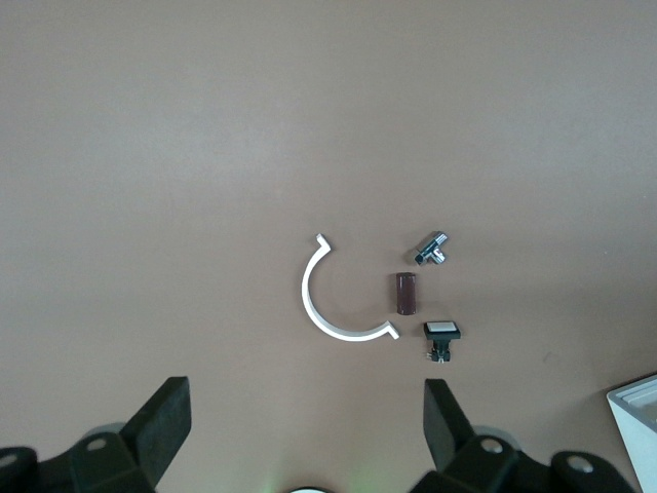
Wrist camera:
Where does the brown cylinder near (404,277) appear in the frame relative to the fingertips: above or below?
above
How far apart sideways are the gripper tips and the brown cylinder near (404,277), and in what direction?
right 0.119 metres
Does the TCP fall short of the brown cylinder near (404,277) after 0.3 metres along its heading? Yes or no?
yes
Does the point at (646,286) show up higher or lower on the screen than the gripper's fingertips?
higher
